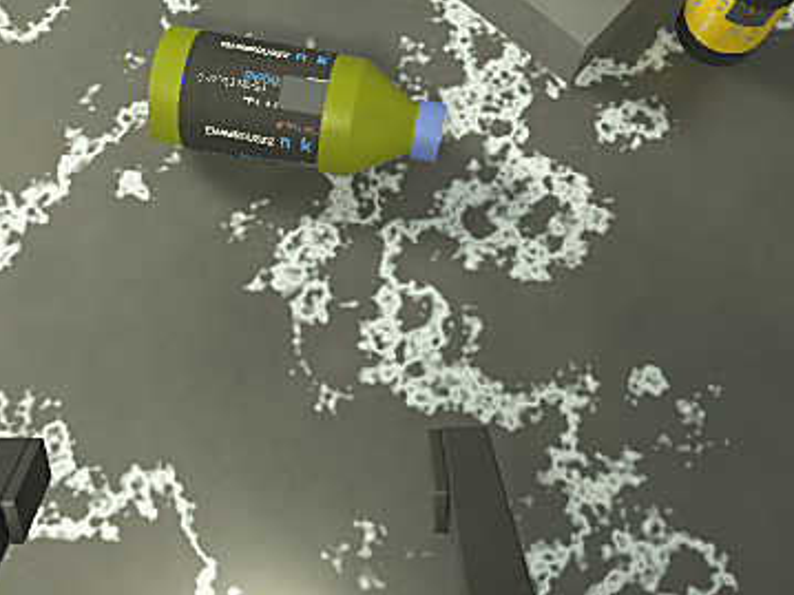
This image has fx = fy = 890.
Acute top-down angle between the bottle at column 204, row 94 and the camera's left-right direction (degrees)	10°
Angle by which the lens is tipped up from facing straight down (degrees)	15°
